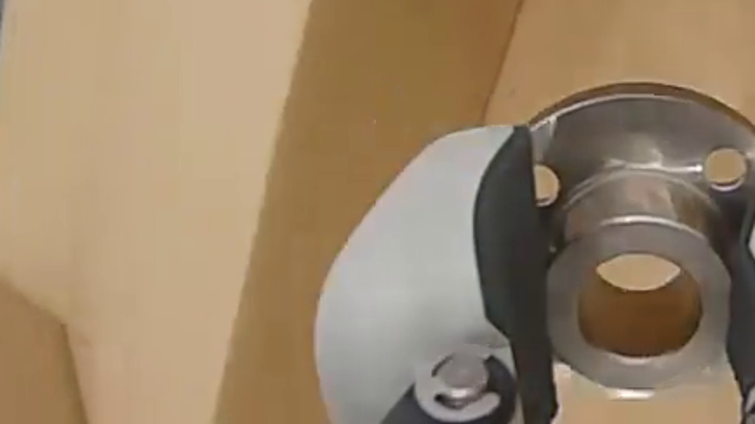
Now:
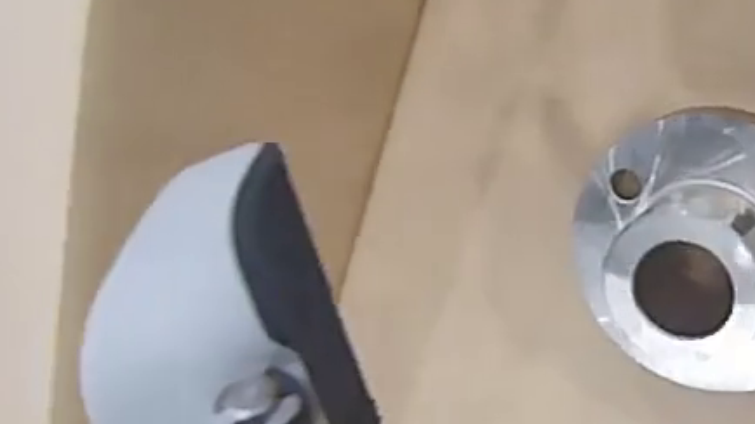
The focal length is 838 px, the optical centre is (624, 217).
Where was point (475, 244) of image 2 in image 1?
hidden
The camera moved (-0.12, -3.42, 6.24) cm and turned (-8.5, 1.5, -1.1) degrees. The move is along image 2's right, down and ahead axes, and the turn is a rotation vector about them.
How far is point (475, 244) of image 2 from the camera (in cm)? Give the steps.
In image 1: hidden, so can't triangulate
Depth: about 18.7 cm
